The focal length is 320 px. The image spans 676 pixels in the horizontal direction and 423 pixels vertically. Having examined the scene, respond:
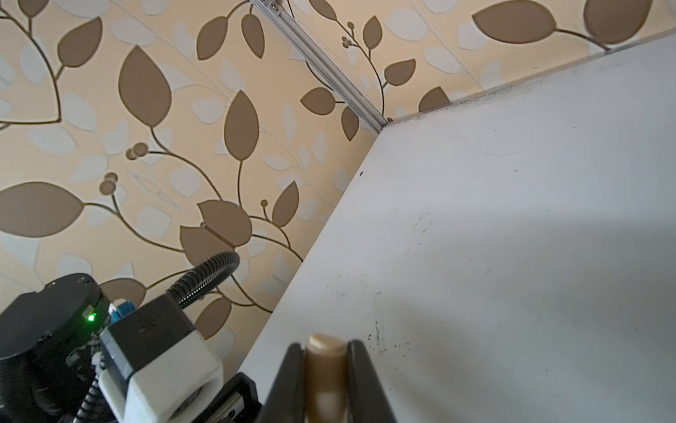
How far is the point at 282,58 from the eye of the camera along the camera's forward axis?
0.767 meters

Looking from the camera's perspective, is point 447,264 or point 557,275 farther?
point 447,264

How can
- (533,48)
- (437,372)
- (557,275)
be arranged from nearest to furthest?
(557,275) → (437,372) → (533,48)

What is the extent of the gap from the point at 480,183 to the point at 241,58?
0.586m

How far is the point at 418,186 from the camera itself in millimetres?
564

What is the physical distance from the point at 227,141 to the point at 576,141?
0.634 metres

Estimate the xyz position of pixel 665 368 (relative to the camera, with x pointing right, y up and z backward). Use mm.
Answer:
(218, -96, -233)

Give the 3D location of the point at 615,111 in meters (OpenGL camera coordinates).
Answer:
(0.310, 0.106, -0.360)

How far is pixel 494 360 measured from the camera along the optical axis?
317 millimetres

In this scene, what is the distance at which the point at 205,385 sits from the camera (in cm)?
14.0

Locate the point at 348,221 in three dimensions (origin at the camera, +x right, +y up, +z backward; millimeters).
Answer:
(23, -17, -676)

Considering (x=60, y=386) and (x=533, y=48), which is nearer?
(x=60, y=386)

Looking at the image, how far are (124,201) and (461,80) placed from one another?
2.324 ft

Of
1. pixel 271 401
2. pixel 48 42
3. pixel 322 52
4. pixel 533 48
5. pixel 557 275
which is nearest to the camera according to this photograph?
pixel 271 401

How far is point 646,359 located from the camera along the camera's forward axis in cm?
24.1

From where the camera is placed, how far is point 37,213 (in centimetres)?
56.5

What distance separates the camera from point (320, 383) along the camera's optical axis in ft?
0.294

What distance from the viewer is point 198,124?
68.2cm

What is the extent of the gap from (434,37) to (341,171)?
389 mm

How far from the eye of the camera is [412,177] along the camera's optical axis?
59.2cm

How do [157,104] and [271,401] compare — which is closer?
[271,401]

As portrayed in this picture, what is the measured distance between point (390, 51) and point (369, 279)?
444 mm

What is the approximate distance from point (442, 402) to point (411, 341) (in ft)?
0.243
